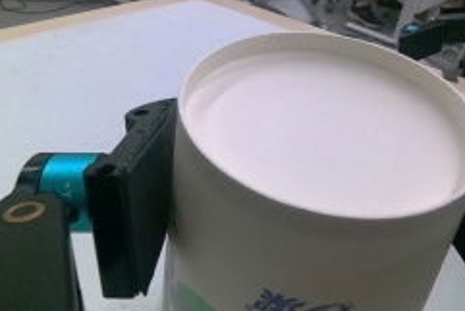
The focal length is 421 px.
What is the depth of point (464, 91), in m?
0.534
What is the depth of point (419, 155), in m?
0.081
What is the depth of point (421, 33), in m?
0.304
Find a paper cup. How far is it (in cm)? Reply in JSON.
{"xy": [326, 213], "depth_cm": 6.4}
